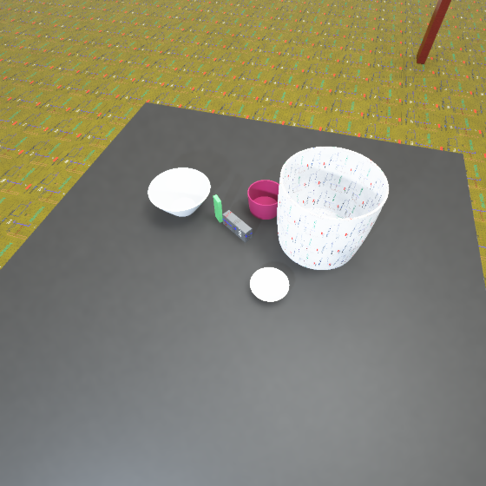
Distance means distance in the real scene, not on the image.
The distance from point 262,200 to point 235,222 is 0.12 m.
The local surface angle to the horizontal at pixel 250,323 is 0 deg.
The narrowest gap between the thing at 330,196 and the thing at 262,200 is 0.01 m.
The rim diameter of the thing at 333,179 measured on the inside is 0.20 m.
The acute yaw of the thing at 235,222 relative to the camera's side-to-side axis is 47 deg.
